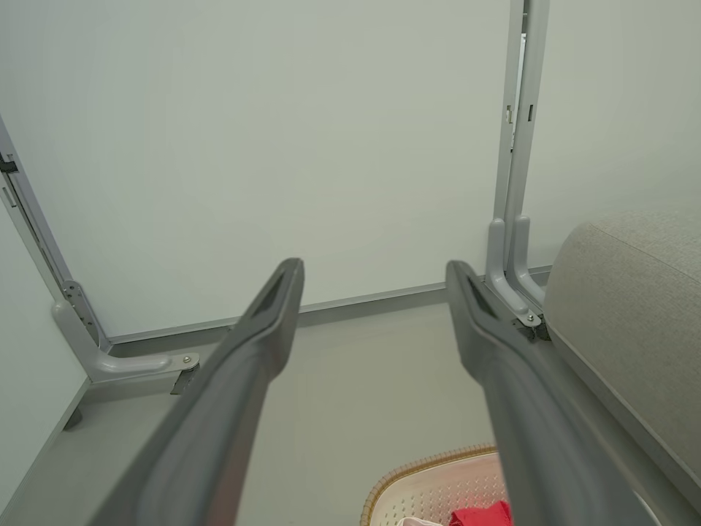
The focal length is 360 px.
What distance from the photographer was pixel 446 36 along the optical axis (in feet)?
2.165

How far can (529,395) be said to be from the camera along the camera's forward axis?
6.5 centimetres

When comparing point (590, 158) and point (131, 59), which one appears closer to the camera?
point (131, 59)

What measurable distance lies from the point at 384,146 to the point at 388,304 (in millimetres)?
416

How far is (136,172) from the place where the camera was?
0.682 meters

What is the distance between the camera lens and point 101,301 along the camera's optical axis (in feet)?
2.596

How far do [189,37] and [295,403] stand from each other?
2.289ft

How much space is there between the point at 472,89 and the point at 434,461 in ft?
2.216

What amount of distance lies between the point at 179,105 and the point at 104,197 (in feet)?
0.769

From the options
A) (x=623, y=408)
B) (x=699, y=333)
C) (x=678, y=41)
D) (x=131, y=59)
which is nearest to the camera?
(x=699, y=333)

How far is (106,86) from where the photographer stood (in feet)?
1.999

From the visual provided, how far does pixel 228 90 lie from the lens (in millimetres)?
645

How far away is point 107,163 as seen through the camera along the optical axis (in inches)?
26.24

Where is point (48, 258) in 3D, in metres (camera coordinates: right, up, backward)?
(-0.595, 0.009, -0.708)

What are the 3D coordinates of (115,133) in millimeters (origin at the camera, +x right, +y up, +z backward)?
(-426, 235, -646)

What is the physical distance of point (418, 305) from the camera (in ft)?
3.141

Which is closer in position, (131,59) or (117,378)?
(131,59)
